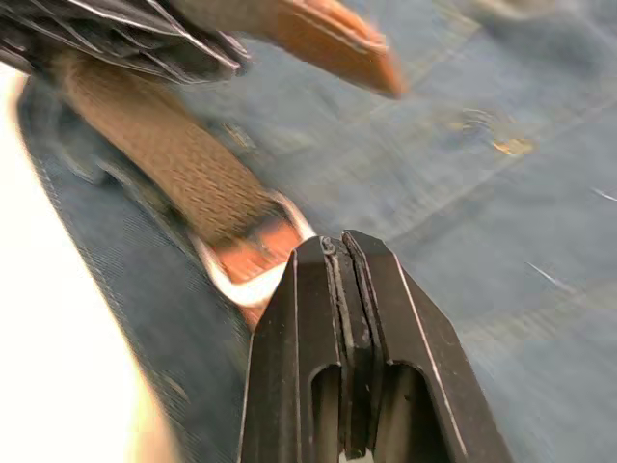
I need the actual distance from point <521, 73> to point <496, 86>, not the on-screen one. 2.2 centimeters
Work out how far point <490, 33> is from the camera's viewpoint. 27.4 centimeters
what is distance of point <496, 86> to the camera 24.6 centimeters
Which one's nearer, point <507, 27> or point <433, 116>? point <433, 116>
How far off is point <433, 116> from point <490, 33>? 10.3 centimeters
Can you estimate how far point <507, 27> is from point <19, 125>? 33.0 centimeters
